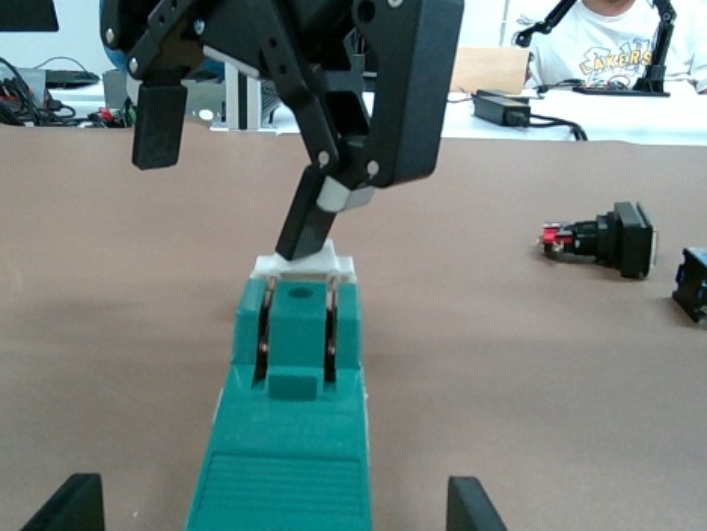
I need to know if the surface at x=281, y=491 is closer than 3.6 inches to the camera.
no
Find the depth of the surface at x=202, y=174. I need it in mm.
523 millimetres
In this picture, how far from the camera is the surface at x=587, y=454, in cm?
20.6 centimetres
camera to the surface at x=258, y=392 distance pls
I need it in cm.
17.4 centimetres
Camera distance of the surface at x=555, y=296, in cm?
32.7 centimetres
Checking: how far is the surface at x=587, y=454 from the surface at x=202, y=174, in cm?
41.2 centimetres
